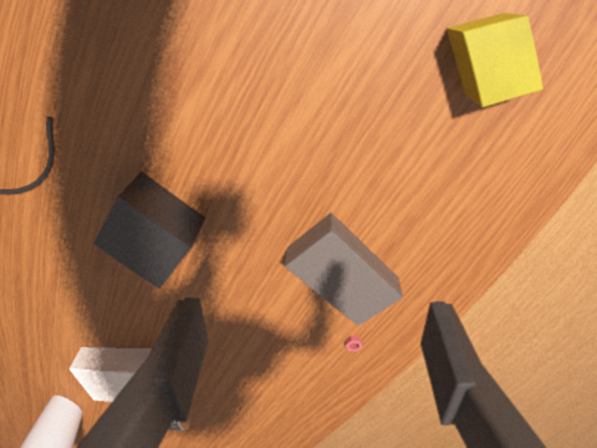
> i need the depth for the nut @ (353, 342)
Answer in cm.
The depth is 32.4 cm.
> Is it the cup @ (55, 426) or pixel (596, 300) that's farther from the camera?
That would be pixel (596, 300).
> In the actual world, the nut @ (353, 342) is how far from the cup @ (55, 426)? Answer in cm.
It's about 38.9 cm.
> Work out how far the block @ (149, 229) is from the camera's viewpoint. Answer in cm.
Looks like 24.1 cm.
> Need to know if pixel (204, 309) is further from the camera than pixel (532, 177). True or false?
True
> Determine whether pixel (515, 312) is positioned farther from the camera than pixel (397, 227). True or false?
True
> i need the depth for pixel (447, 232)
Answer in cm.
Pixel (447, 232) sits about 27.2 cm away.
> what depth is pixel (316, 183) at
Answer in cm.
It's roughly 26.0 cm from the lens.
